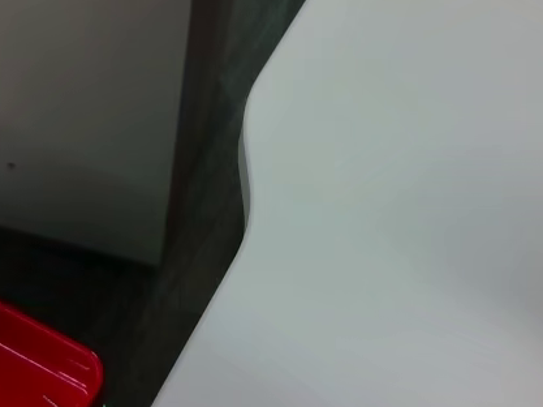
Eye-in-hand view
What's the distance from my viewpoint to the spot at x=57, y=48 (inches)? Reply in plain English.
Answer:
I'd estimate 26.8 inches.
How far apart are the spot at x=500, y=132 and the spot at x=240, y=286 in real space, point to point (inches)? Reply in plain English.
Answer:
approx 4.5 inches
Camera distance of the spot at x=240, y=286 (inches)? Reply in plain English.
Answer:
It's about 9.6 inches away.
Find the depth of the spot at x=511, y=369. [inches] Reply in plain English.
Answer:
Its depth is about 9.5 inches.
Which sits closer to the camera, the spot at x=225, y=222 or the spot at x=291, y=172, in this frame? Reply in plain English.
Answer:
Going with the spot at x=291, y=172.
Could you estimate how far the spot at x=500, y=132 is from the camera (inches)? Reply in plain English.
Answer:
I'd estimate 11.2 inches.
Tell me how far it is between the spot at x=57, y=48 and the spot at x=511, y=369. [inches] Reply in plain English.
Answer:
It's about 21.3 inches.
